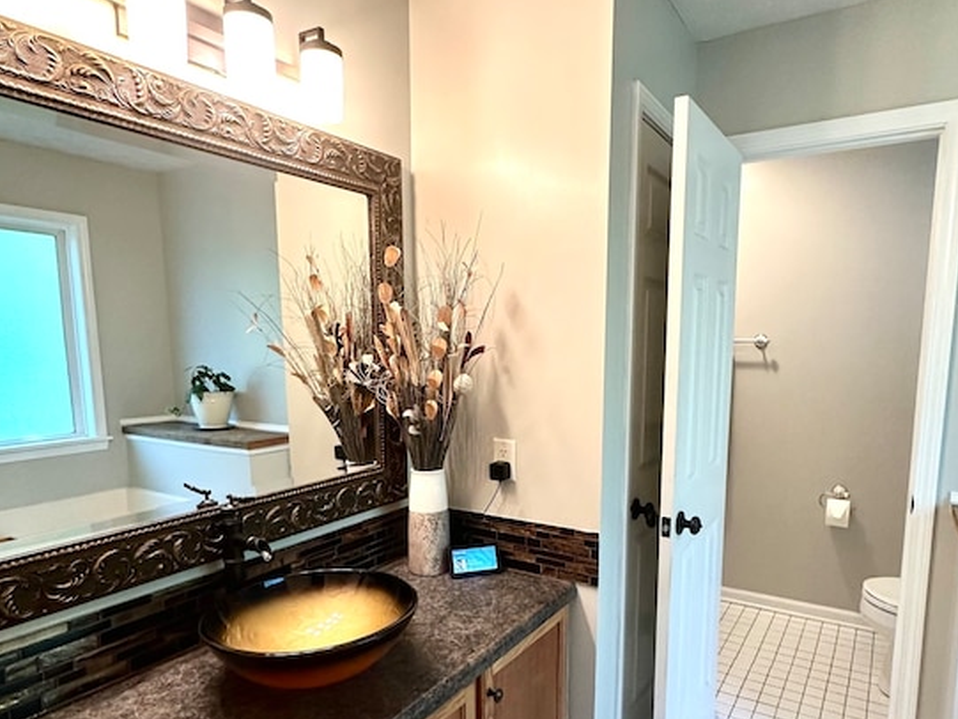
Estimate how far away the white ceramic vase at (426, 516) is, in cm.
178.0
